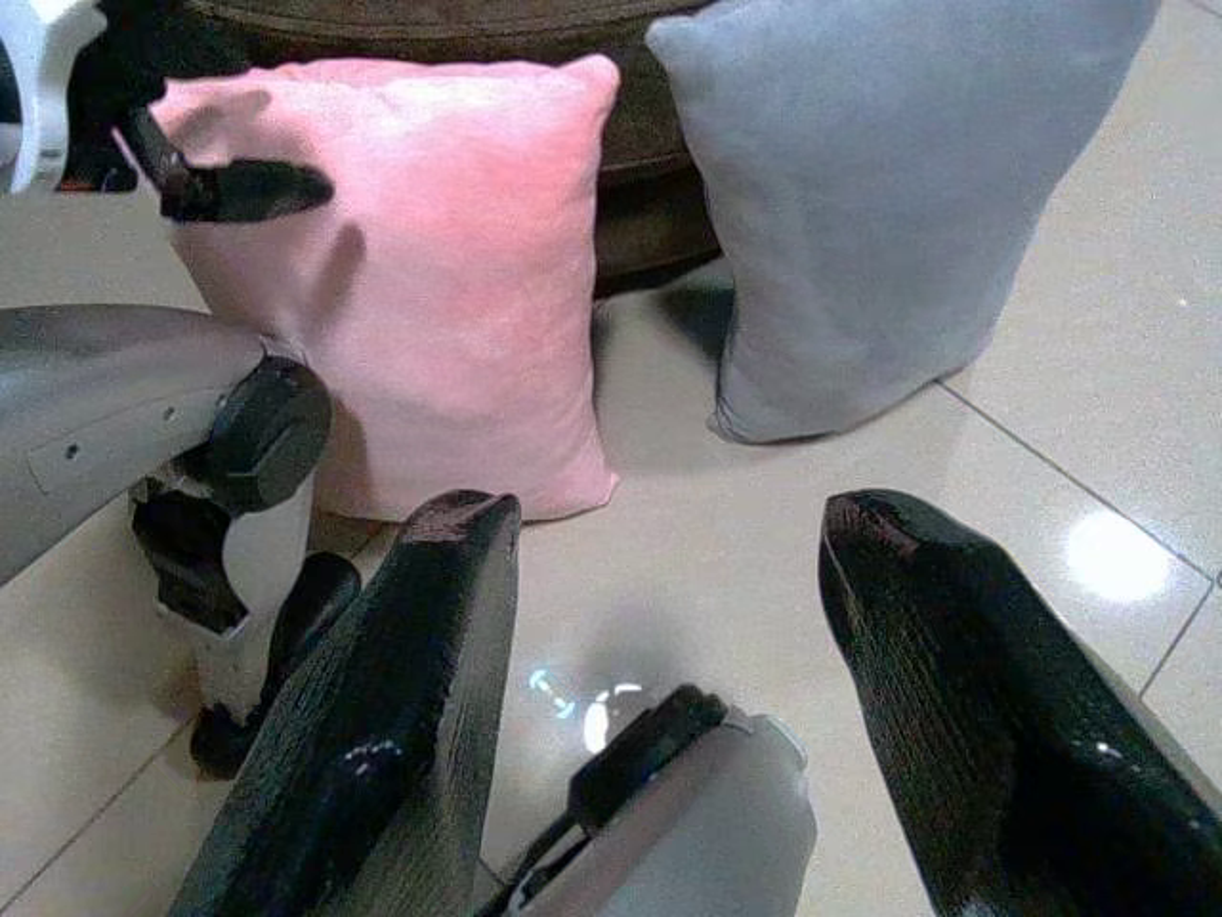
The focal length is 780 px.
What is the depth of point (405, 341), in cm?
43.0
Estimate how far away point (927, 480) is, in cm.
68.2
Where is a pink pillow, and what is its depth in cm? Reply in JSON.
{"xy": [434, 291], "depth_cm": 40.8}
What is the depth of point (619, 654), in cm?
63.2
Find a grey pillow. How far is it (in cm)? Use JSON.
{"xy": [884, 144], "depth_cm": 39.3}
